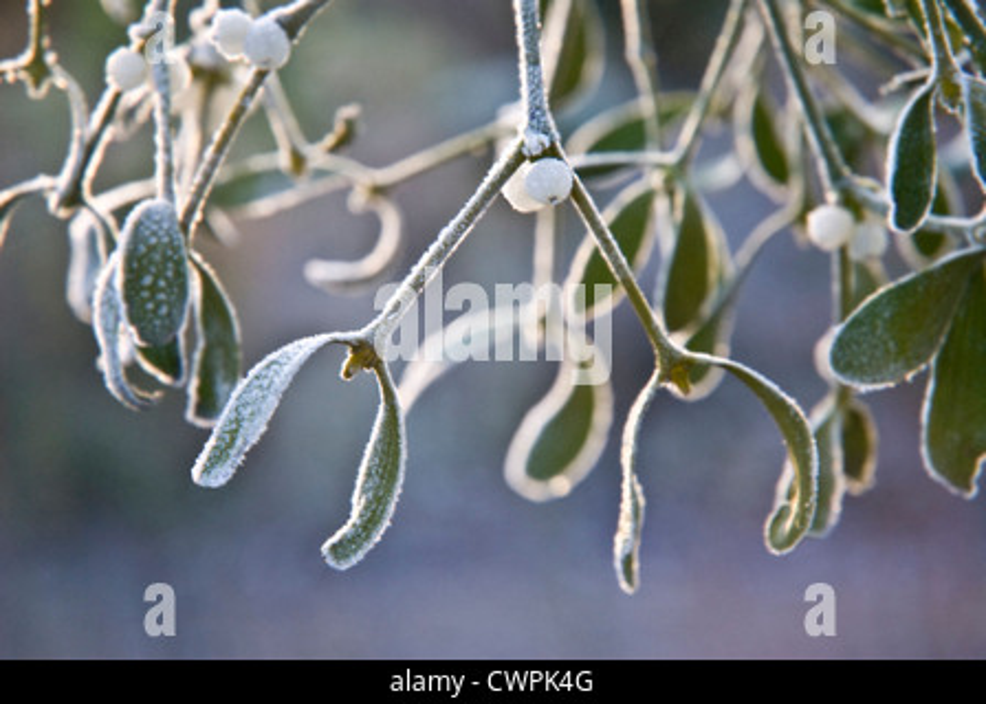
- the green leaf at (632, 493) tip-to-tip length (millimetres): 41
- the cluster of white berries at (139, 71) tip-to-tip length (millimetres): 17
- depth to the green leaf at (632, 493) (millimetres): 327
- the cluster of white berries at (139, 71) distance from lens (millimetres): 357
